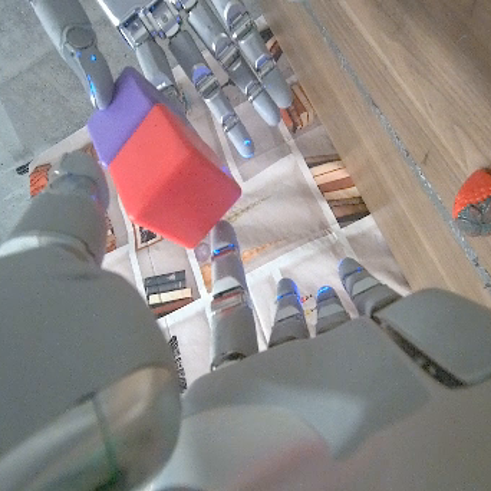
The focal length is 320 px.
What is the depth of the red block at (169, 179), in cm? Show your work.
Real size ≈ 5.3 cm
Edge pixels: (126, 143), (217, 220)
Apparent size = √((217 - 126)² + (220 - 143)²) = 119 px
Distance from the camera = focal length × real size / apparent size = 320 × 5.3 / 119 = 14.3 cm
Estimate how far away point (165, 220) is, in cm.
14.4
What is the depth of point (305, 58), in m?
0.648
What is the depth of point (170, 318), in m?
0.686
